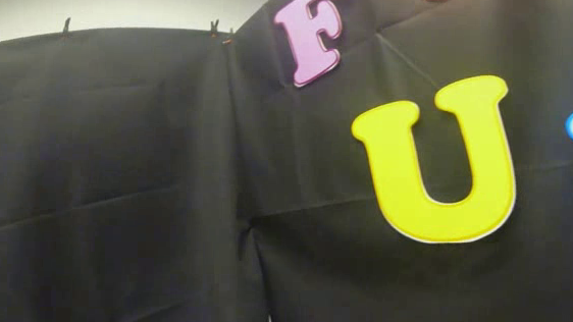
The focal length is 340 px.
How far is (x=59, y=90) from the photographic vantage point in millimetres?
869

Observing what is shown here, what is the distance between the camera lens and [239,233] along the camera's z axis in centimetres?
97.2

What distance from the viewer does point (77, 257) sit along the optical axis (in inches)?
27.35

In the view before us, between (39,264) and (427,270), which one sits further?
(39,264)

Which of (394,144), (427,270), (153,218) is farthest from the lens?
(153,218)

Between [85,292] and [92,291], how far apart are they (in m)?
0.02

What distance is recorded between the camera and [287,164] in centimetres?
85.4

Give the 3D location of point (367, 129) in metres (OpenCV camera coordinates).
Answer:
(0.156, -0.074, 0.626)

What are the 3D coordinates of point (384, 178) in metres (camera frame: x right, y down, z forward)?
(0.183, 0.033, 0.589)

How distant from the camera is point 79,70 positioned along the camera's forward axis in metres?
0.94

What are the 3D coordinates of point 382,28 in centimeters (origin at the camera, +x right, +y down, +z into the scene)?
(18.6, -32.3, 60.2)

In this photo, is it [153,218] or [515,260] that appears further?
[153,218]

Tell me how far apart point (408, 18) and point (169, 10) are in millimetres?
1226

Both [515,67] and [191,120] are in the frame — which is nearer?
[515,67]

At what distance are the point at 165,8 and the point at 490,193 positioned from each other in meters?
1.57

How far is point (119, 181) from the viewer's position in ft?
2.80

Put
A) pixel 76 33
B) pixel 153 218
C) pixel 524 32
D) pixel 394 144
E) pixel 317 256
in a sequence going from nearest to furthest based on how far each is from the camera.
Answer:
pixel 524 32
pixel 394 144
pixel 317 256
pixel 153 218
pixel 76 33

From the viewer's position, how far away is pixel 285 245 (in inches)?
33.38

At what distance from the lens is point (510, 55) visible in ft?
1.31

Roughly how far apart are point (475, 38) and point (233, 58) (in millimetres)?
851

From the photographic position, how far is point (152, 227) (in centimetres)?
84.9

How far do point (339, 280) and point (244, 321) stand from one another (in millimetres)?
377

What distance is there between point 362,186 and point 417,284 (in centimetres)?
24.6
